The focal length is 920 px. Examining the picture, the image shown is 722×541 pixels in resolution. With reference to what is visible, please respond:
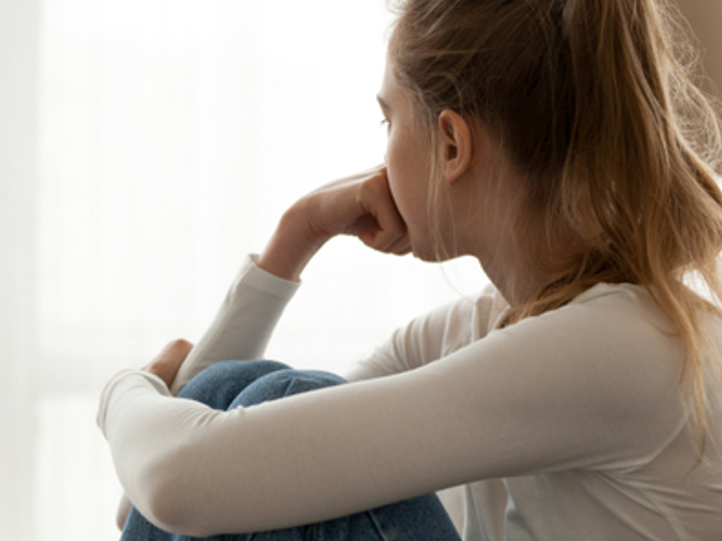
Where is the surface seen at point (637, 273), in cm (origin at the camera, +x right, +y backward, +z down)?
(25, -82, 0)

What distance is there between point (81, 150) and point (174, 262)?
1.07ft

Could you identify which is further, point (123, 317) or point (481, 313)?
point (123, 317)

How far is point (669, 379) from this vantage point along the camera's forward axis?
738 mm

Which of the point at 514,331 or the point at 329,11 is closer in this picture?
the point at 514,331

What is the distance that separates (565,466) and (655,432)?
0.26ft

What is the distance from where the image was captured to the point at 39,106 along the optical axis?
213 cm

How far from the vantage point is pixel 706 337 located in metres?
0.79

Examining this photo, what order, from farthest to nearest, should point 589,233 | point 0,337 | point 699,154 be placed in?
point 0,337
point 699,154
point 589,233

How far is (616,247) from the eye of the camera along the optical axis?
0.84 meters

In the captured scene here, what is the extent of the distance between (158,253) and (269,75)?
50 cm

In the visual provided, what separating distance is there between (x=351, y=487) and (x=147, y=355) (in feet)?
5.02

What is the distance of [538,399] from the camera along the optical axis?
72 centimetres

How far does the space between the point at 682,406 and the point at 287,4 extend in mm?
1712

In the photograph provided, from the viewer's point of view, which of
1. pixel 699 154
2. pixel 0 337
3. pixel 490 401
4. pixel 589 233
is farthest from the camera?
pixel 0 337

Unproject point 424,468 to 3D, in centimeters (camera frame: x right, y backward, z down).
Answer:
(5, -72, 16)

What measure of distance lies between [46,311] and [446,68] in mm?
1504

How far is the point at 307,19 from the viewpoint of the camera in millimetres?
2231

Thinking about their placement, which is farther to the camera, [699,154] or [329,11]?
[329,11]

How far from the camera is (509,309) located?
1.03 metres

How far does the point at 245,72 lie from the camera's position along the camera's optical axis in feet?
7.22

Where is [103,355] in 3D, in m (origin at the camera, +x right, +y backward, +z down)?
(-0.59, -2.17, 0.20)

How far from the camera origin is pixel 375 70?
2251mm
